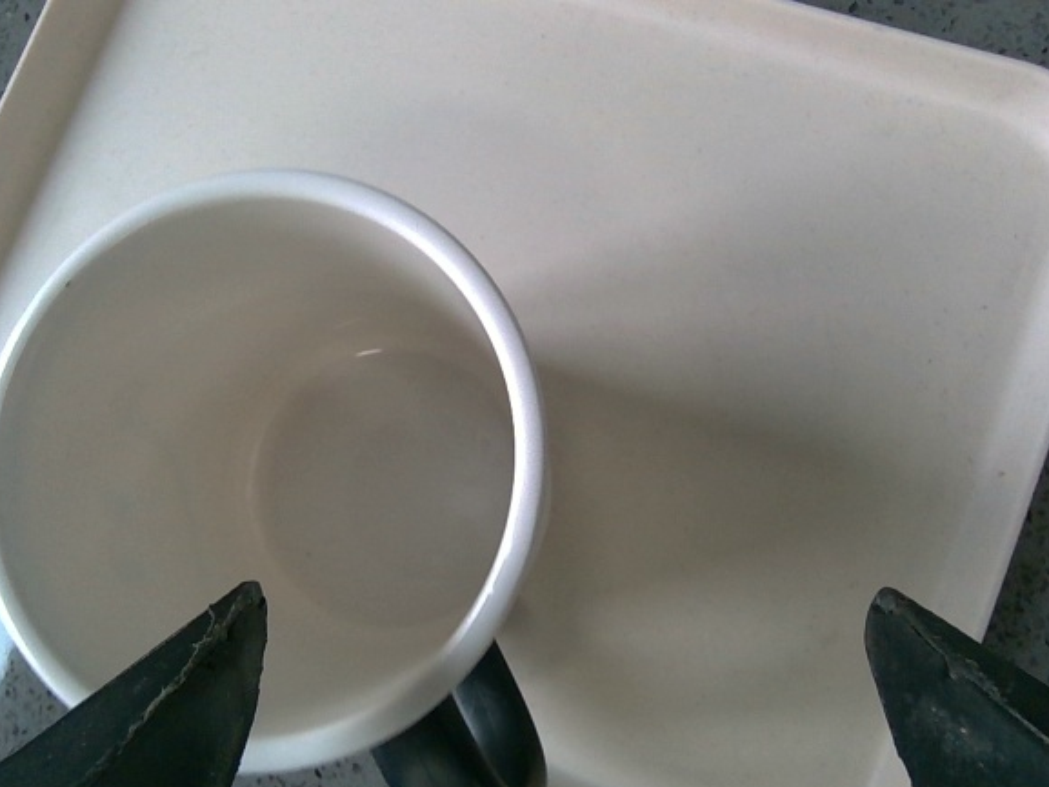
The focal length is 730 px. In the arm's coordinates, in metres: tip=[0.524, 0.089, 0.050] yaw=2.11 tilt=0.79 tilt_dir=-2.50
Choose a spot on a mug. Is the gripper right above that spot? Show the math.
Mug: at (344, 355)
Where the gripper would land: (570, 621)
Gap right in the image ≈ -0.061 m
Gap up in the image ≈ 0.070 m
Image right, in the arm's axes = (cos(yaw), sin(yaw)) = (cos(2.11), sin(2.11)) = (-0.513, 0.858)
Image up, in the arm's axes = (-sin(yaw), cos(yaw)) = (-0.858, -0.513)
Move = gap right · image right + gap up · image up = -0.061 · (-0.513, 0.858) + 0.070 · (-0.858, -0.513) = (-0.029, -0.088) m
New position = tip + move = (0.524, 0.089) + (-0.029, -0.088) = (0.495, 0.001) m
Length of the move = √((-0.029)² + (-0.088)²) = 0.093 m
Lined up (within 0.02 m)? 0.093 ≥ 0.02, so no
